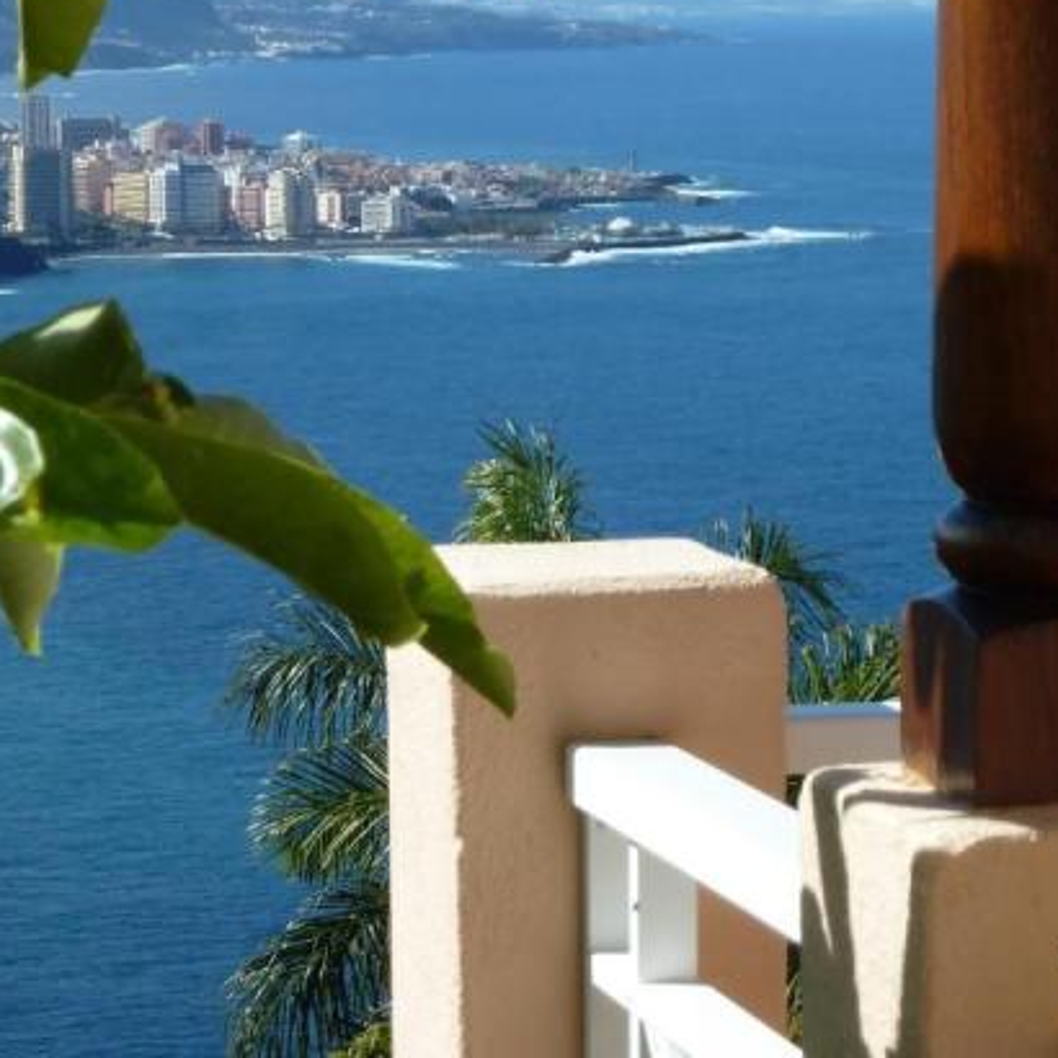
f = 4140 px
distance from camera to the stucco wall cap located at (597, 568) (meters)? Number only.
3.40
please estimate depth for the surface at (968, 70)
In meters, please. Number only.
3.23
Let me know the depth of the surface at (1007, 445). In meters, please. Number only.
3.23
